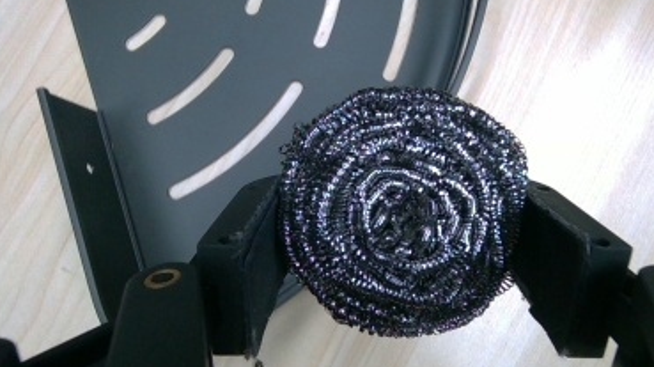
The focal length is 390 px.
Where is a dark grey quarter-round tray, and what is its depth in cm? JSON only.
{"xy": [126, 156], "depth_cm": 19.8}
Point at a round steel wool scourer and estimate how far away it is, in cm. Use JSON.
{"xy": [403, 188], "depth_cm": 7.2}
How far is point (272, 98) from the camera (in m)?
0.200
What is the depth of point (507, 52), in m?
0.202
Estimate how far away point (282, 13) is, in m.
0.204
